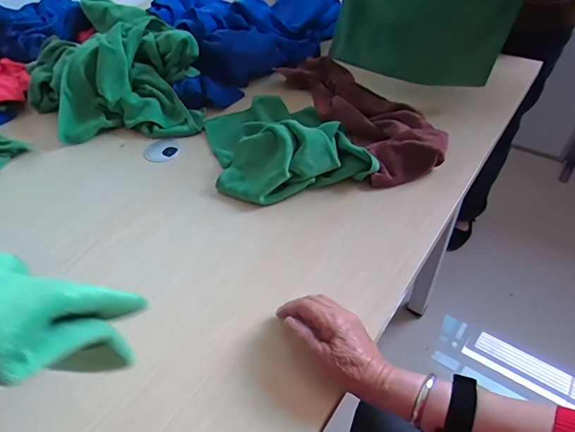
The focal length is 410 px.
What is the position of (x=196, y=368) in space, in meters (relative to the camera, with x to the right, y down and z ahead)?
(-0.098, 0.165, 0.442)

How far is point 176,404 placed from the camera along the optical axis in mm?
431

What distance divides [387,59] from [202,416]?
78.3cm

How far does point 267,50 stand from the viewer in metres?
0.950

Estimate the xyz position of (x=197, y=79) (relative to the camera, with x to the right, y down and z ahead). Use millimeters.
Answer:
(-190, -288, 866)

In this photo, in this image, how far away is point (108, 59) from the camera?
804mm

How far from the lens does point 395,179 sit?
26.58 inches

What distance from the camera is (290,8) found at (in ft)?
3.579

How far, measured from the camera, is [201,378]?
439 millimetres

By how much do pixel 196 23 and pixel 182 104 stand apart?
19.3cm

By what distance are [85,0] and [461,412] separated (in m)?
1.286

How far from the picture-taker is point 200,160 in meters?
0.754

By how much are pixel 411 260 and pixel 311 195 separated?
0.340m

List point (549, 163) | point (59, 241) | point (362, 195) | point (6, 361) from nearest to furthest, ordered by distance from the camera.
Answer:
point (6, 361), point (59, 241), point (362, 195), point (549, 163)

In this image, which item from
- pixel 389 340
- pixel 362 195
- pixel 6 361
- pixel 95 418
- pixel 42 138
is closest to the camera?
pixel 6 361

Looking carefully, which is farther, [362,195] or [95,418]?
[362,195]

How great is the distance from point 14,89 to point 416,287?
124.3 centimetres

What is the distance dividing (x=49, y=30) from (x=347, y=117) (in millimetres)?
816

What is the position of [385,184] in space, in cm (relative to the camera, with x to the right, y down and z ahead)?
(16.4, -5.2, 68.1)

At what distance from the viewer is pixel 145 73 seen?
0.831 meters

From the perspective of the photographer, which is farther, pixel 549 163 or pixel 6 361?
pixel 549 163

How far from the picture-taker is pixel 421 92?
91.1 centimetres

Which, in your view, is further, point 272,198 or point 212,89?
point 212,89
